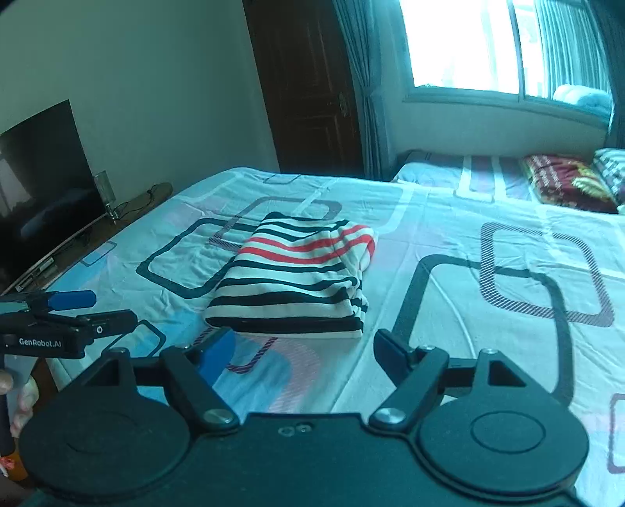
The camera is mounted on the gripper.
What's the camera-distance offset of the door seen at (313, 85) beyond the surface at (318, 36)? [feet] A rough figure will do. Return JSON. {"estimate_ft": 1}
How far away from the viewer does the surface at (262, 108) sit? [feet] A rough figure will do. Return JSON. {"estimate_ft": 8}
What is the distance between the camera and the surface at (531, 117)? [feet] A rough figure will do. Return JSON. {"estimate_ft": 4}
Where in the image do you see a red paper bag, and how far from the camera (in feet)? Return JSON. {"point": null, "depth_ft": null}
